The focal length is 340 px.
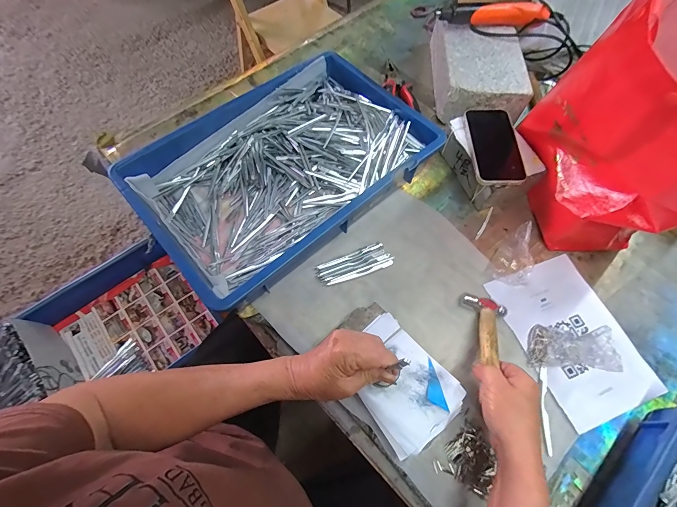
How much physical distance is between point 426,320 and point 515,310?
0.126m

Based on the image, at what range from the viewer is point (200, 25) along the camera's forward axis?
1.445 m

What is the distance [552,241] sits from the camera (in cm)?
50.5

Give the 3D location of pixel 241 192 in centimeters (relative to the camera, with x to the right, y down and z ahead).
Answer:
(-15.4, -9.8, 53.2)

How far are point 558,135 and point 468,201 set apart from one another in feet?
0.493

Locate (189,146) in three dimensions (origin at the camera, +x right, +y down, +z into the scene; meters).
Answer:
(-0.232, -0.166, 0.521)

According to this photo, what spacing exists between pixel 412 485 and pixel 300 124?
532mm

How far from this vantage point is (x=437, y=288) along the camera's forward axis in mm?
493

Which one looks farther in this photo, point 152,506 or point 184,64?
point 184,64

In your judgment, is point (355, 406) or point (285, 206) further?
point (285, 206)

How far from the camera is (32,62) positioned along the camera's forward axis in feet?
4.048

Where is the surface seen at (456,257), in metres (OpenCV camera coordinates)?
(0.179, 0.006, 0.509)

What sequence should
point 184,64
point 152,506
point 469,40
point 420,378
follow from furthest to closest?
point 184,64 → point 469,40 → point 420,378 → point 152,506

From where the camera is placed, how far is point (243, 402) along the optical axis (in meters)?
0.326

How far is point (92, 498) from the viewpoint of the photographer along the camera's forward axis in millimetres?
198

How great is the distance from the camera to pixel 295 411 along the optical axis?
2.827ft

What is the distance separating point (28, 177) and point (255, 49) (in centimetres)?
85.0

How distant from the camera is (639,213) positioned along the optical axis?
0.405 metres

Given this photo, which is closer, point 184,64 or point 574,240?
point 574,240

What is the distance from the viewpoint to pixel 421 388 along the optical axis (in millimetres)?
390

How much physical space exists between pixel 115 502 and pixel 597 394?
0.517 m

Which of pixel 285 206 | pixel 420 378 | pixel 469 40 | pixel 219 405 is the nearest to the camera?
pixel 219 405

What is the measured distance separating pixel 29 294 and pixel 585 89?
133.4cm
